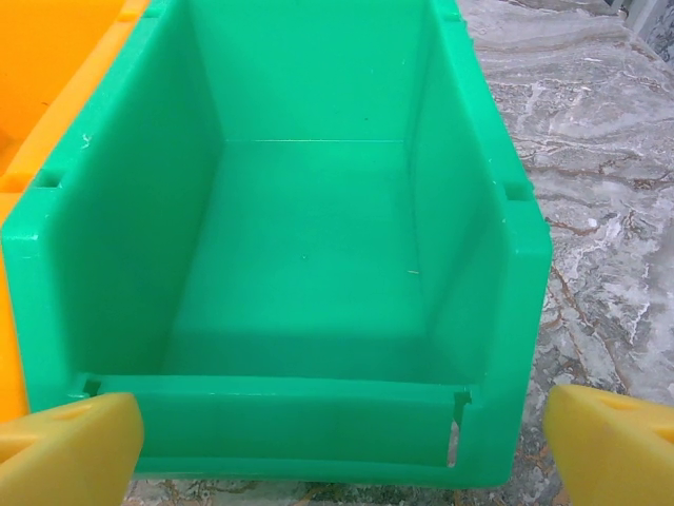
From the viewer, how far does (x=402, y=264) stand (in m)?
0.18

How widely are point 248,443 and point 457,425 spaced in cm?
5.3

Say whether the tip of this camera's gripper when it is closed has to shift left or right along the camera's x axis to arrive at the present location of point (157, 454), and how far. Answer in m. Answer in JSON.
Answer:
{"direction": "left", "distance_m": 0.047}

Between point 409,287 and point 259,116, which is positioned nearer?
point 409,287

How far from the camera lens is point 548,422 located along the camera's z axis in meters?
0.09

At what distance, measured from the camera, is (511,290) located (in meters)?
0.09

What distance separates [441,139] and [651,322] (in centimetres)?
11.3

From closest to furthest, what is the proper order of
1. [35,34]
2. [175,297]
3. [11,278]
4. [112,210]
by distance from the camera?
1. [11,278]
2. [112,210]
3. [175,297]
4. [35,34]

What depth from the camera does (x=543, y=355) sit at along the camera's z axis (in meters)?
0.15

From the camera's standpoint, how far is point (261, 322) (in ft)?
0.52

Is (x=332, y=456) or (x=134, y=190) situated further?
(x=134, y=190)

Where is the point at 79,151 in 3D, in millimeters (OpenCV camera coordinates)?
(-66, -26, 105)

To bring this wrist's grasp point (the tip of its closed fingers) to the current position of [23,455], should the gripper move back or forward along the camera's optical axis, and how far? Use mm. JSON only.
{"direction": "back", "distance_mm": 29}

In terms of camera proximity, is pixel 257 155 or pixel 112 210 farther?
pixel 257 155

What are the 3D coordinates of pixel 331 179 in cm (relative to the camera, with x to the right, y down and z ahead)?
(-0.4, -3.7, 20.5)

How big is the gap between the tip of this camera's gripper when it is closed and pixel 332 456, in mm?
20

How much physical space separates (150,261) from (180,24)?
97mm

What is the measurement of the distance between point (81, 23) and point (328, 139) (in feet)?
0.40

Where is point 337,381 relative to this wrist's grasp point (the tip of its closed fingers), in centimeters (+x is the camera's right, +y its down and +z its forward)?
(-0.1, -0.3, 1.1)

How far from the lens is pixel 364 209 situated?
0.19 meters

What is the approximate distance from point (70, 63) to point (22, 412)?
16.3 centimetres

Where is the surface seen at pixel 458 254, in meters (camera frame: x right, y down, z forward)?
(0.036, 0.000, 0.124)

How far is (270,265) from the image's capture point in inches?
6.90

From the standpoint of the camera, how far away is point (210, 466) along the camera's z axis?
104mm

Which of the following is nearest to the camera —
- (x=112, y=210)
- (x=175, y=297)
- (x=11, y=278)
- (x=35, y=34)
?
(x=11, y=278)

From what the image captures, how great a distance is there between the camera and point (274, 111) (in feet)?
0.68

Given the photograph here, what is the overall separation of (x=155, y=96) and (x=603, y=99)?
259 mm
